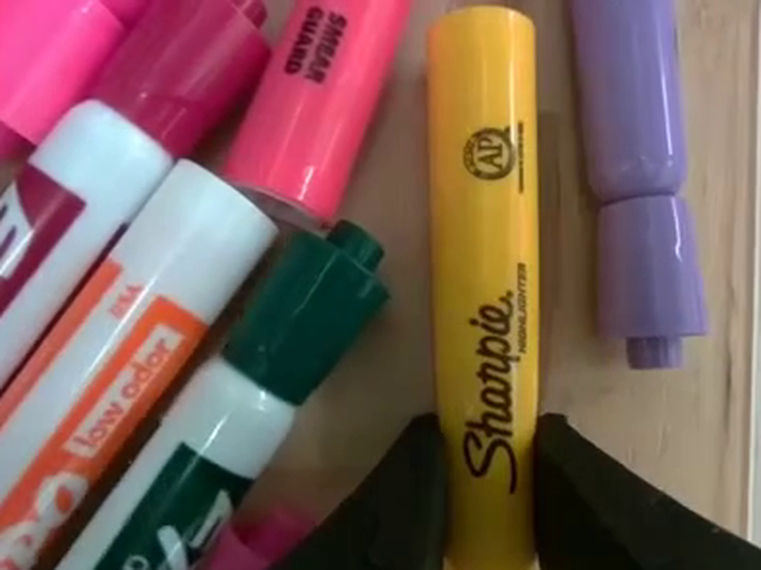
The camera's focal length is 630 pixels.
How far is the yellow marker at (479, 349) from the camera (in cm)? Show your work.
Actual size ≈ 1.6 cm
Endpoints: (433, 350), (540, 349)
Apparent size = √((540 - 433)² + (350 - 349)²) = 107 px
Distance = focal length · actual size / apparent size = 630 · 1.6 / 107 = 9.4 cm
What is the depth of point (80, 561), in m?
0.087
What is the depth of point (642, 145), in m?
0.100
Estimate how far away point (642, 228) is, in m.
0.102
